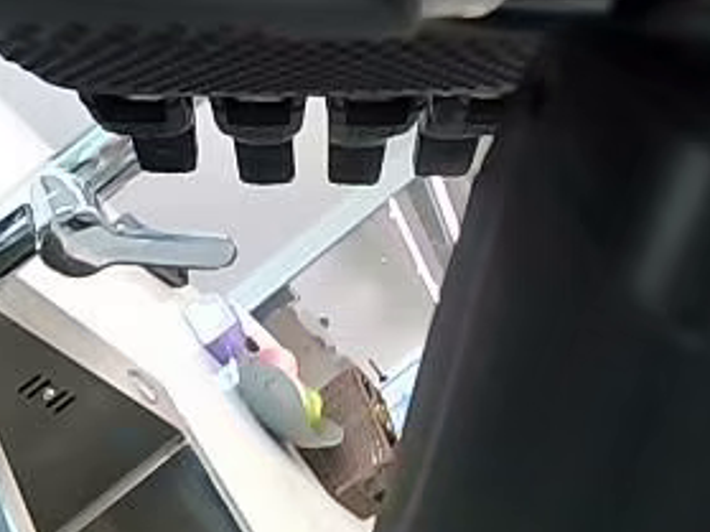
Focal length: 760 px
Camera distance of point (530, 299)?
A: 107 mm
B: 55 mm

B: 55 mm

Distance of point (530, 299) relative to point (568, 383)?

7 mm

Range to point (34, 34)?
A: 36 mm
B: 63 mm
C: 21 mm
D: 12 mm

B: 63 mm

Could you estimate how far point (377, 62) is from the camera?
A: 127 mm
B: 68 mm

B: 68 mm

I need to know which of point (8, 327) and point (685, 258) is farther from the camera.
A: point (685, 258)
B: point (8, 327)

B: point (8, 327)

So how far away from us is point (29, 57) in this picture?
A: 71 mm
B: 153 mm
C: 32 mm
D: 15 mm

A: 71 mm

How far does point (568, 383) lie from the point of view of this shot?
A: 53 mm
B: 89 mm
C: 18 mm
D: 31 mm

A: 53 mm

